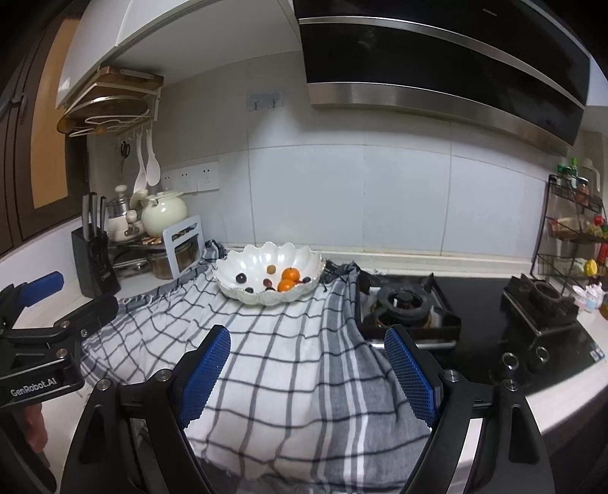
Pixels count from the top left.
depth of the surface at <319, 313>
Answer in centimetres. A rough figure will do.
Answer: 50 cm.
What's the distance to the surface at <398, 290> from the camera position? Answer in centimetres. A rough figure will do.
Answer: 49 cm.
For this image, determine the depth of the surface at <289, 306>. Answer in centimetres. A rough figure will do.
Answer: 52 cm.
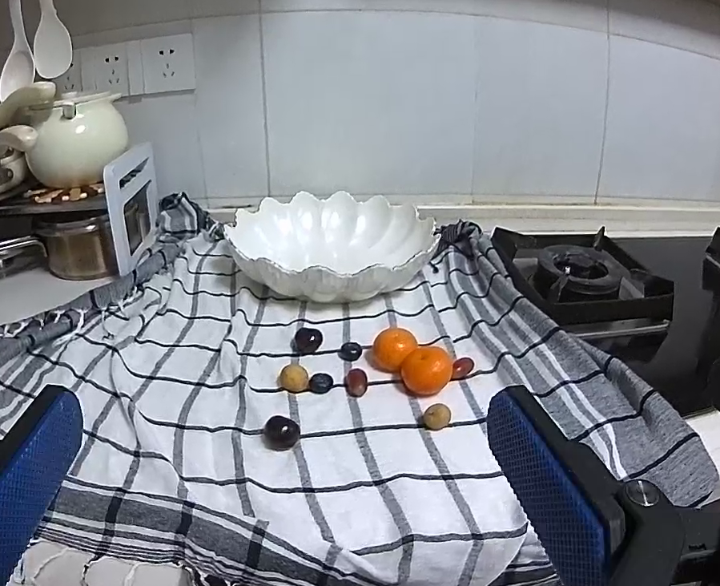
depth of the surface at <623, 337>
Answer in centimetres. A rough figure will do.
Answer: 53 cm.
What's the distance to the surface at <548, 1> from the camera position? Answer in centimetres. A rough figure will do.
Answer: 66 cm.
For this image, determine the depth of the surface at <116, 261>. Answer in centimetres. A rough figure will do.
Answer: 64 cm.
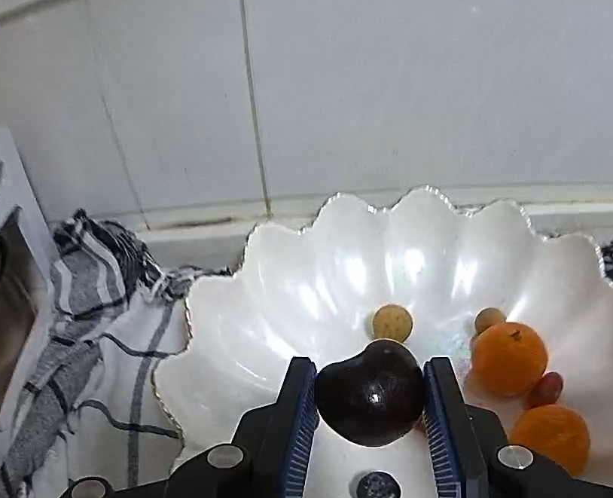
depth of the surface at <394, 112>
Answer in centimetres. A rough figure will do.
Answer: 31 cm.
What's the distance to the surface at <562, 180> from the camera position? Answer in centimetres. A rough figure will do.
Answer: 34 cm.
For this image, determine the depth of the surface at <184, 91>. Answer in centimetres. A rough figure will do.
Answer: 30 cm.
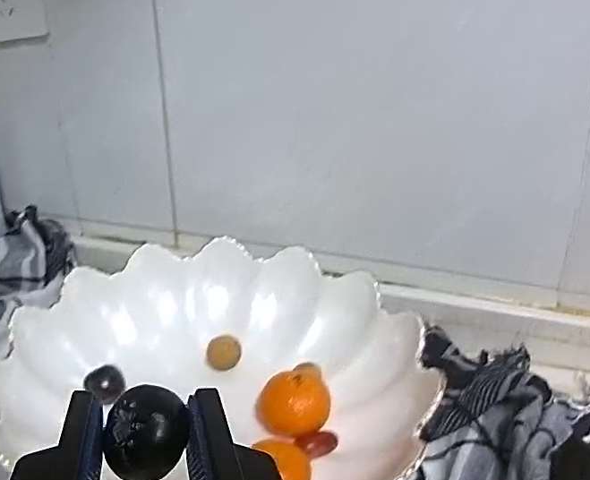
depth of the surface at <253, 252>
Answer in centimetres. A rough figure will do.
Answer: 48 cm.
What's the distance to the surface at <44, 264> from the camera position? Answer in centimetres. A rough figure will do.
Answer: 47 cm.
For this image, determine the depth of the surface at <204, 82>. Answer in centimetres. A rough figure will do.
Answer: 42 cm.
